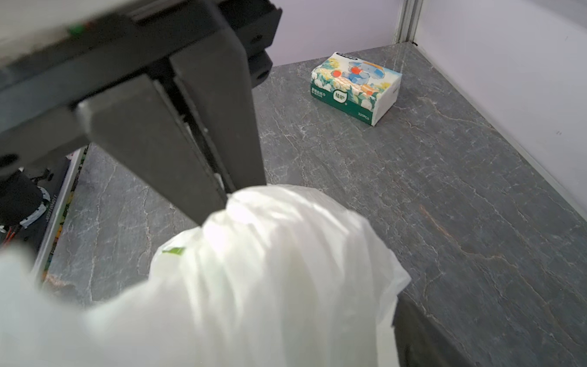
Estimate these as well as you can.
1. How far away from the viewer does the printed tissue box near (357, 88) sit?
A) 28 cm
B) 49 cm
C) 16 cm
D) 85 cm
B
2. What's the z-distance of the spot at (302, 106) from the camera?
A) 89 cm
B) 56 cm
B
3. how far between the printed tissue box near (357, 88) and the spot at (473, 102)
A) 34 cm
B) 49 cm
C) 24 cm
C
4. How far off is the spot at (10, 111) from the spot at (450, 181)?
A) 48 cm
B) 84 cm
A
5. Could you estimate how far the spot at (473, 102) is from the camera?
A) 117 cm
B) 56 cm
B
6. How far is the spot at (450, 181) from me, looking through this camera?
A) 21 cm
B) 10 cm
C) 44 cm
C
